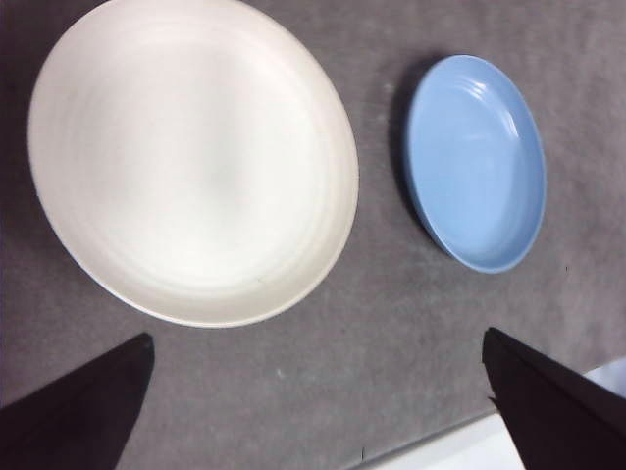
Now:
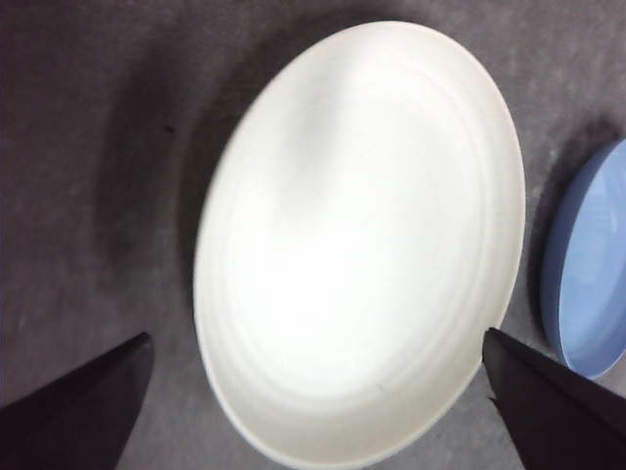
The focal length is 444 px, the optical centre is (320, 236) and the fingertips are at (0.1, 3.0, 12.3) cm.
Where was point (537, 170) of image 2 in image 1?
[375, 100]
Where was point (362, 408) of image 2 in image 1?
[244, 295]
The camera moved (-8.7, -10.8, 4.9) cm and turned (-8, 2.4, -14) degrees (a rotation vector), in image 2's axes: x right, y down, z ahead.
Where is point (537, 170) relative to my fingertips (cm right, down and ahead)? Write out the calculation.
Same point in image 1: (375, 100)
Lens distortion: small
With the camera's turn undone = (375, 100) rotated by (8, -2.4, 14) degrees = (399, 47)
Parallax in x = 399 - 537 = -138 px
Pixels from centre = 399 - 320 = 79 px
Depth = (focal length · move right - pixels from centre · move ahead) / parallax = (444 · (-8.7) - 79 · 4.9) / (-138) = (-3862.8 - 387.1) / (-138) = -4249.9 / (-138) = 30.8 cm
Right of the camera ≈ 14.9 cm
Down from the camera ≈ -4.5 cm
Offset = (right, down, depth) - fingertips = (14.9, -4.5, 30.8) - (0.1, 3.0, 12.3) = (14.8, -7.5, 18.5) cm
Between the fingers? no
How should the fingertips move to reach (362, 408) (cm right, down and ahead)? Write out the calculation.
Same point in image 1: (244, 295)
Lens distortion: small
With the camera's turn undone = (244, 295) rotated by (8, -2.4, 14) degrees = (221, 211)
Parallax in y = 211 - 408 = -197 px
Pixels from centre = 211 - 236 = -25 px
Depth = (focal length · move down - pixels from centre · move ahead) / parallax = (444 · (-10.8) - (-25) · 4.9) / (-197) = (-4795.2 - (-122.5)) / (-197) = -4672.7 / (-197) = 23.7 cm
Right of the camera = (x - centre x) · depth / focal length = (362 - 320) · 23.7 / 444 = 2.2 cm
Down from the camera = (y - centre y) · depth / focal length = (408 - 236) · 23.7 / 444 = 9.2 cm
Offset = (right, down, depth) - fingertips = (2.2, 9.2, 23.7) - (0.1, 3.0, 12.3) = (2.1, 6.2, 11.4) cm
Between the fingers? no
